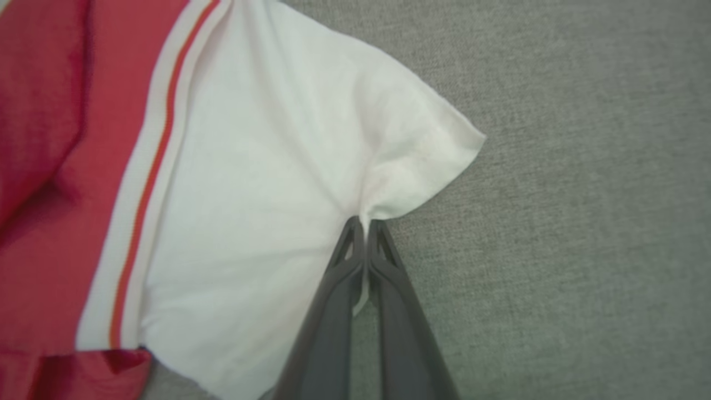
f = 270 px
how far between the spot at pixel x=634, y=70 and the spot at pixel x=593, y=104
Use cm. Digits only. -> 2.4
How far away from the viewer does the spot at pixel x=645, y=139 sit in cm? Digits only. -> 10.4
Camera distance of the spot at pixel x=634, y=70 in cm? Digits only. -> 10.8
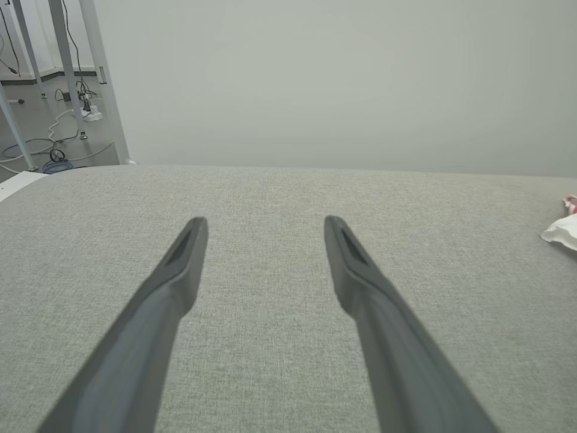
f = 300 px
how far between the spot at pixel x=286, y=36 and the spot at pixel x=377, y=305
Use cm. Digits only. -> 58.8
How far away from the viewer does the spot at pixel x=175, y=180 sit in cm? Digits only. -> 38.1
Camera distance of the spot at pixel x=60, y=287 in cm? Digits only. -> 22.1
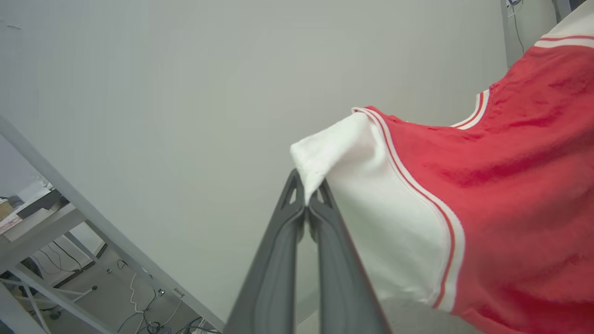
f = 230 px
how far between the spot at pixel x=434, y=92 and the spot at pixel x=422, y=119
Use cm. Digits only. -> 7.7
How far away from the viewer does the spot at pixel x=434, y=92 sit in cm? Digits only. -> 60.4
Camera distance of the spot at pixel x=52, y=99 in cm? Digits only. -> 32.2
